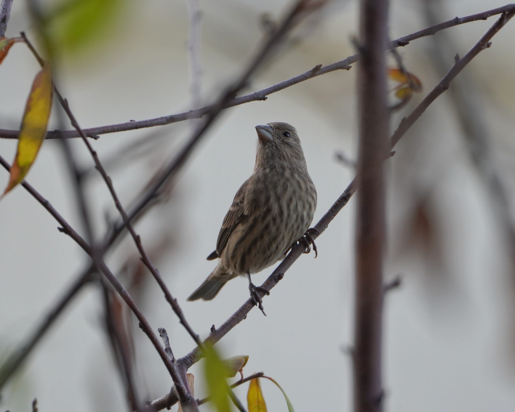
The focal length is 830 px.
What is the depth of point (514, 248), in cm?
53.7
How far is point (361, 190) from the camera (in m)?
0.46
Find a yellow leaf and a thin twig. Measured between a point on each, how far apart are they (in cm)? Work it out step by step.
Yellow leaf: pixel (32, 126), depth ~ 52.8 cm
Thin twig: pixel (122, 210), depth ~ 51.4 cm
Gap across the image ~ 8.0 cm
Depth gap = 52.8 - 51.4 = 1.4 cm
Total distance = sqrt(gap across the image**2 + depth gap**2) = sqrt(8.0**2 + 1.4**2) = 8.1 cm
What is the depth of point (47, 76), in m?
0.53
